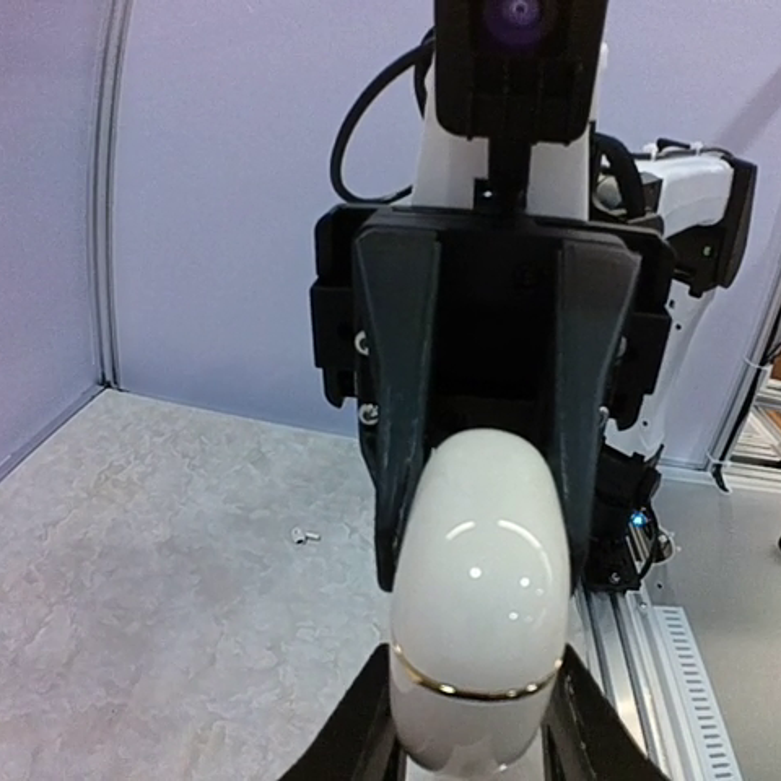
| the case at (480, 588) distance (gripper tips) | 0.039 meters |
